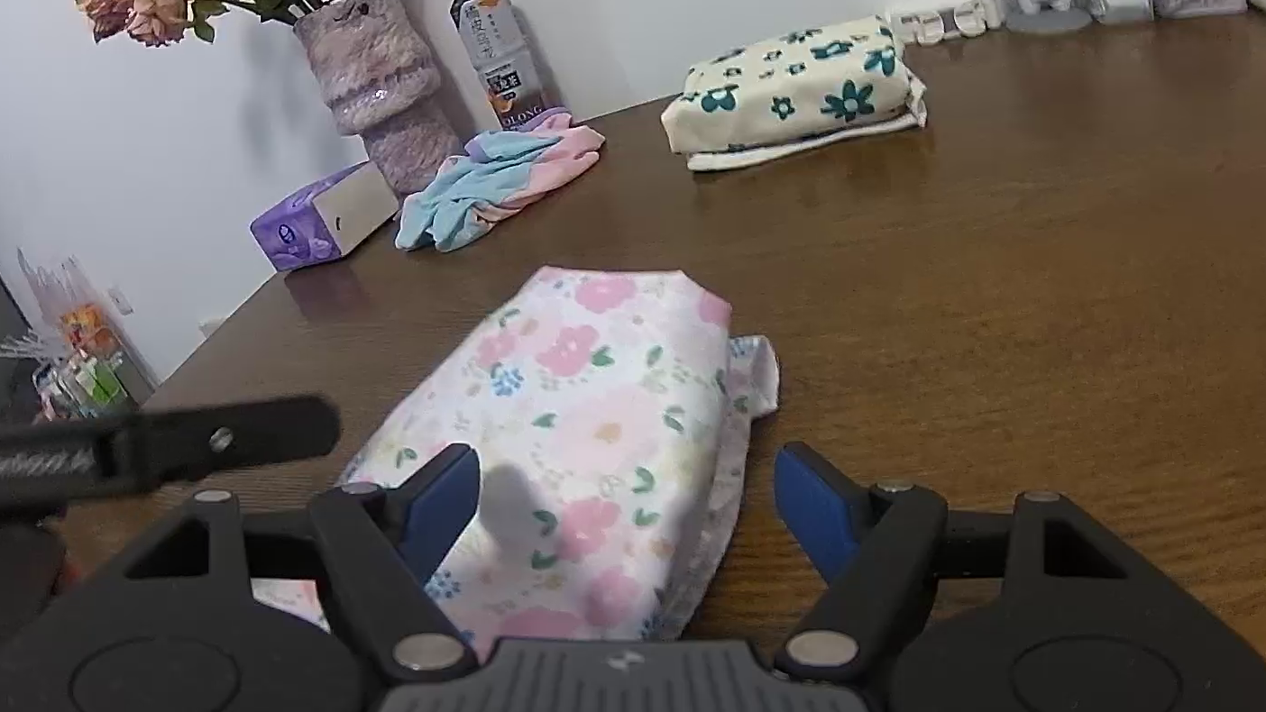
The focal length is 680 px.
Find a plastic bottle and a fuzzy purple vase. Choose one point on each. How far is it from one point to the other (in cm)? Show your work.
Plastic bottle: pixel (481, 10), depth ~ 62.7 cm
Fuzzy purple vase: pixel (376, 71), depth ~ 65.9 cm
Difference across the image ~ 13.1 cm
Depth difference = 65.9 - 62.7 = 3.2 cm
Distance = sqrt(difference across the image**2 + depth difference**2) = sqrt(13.1**2 + 3.2**2) = 13.5 cm
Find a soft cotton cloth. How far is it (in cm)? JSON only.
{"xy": [807, 83], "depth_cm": 39.8}
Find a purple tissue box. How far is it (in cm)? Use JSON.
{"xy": [325, 217], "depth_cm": 60.7}
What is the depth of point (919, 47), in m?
0.532
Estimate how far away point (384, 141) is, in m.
0.704
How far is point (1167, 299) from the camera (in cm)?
19.2
